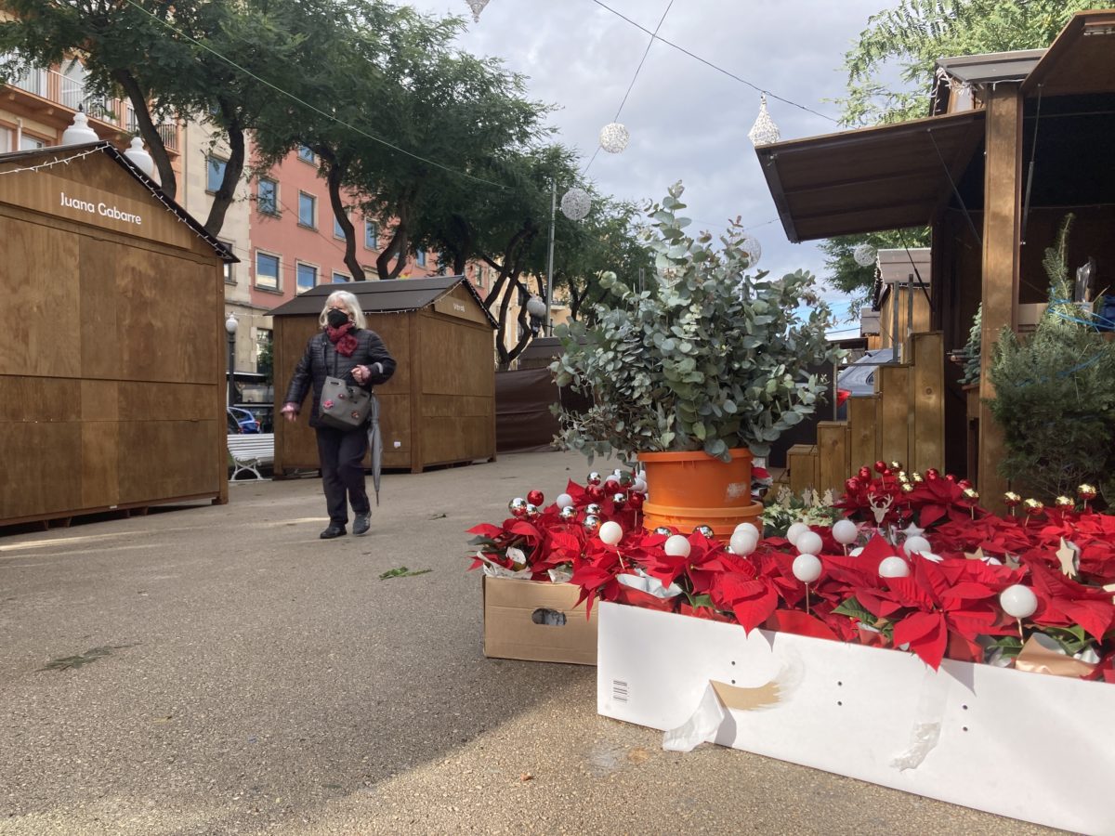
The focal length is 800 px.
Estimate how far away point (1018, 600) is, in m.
1.838
